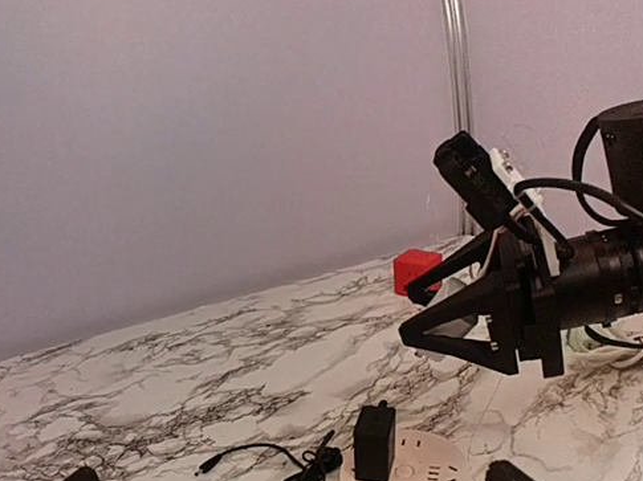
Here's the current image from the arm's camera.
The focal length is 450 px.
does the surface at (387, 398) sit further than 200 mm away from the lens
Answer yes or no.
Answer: Yes.
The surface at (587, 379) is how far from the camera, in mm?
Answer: 422 mm.
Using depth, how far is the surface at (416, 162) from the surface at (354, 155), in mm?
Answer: 154 mm.
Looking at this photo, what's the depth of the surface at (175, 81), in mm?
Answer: 661 mm.
